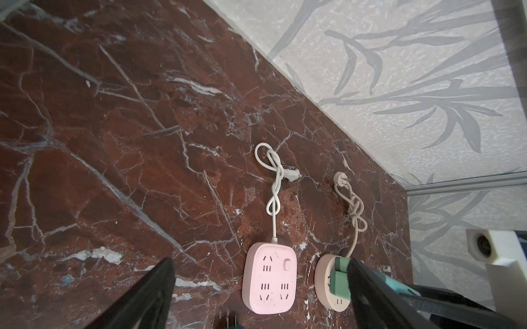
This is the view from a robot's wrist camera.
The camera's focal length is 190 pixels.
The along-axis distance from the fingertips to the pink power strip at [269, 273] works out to 0.140 m.
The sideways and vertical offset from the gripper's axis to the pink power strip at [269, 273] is 0.015 m right and 0.206 m down.
